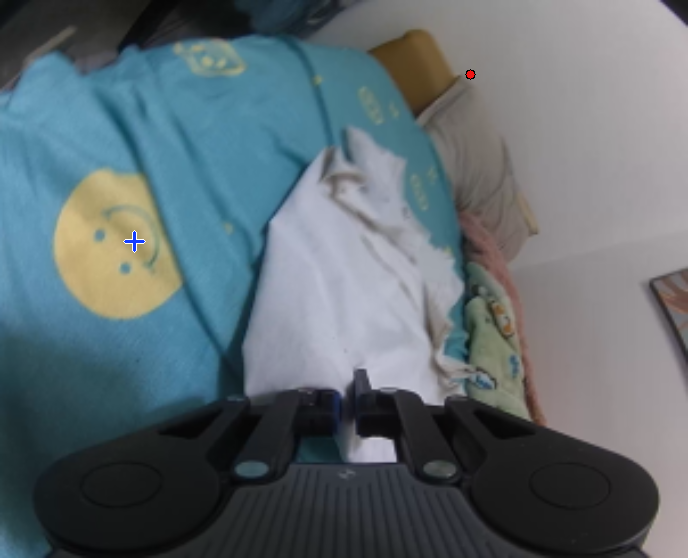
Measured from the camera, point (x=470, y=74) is 83 cm away.
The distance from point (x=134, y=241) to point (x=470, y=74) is 115 cm.
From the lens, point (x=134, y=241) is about 12 cm away.
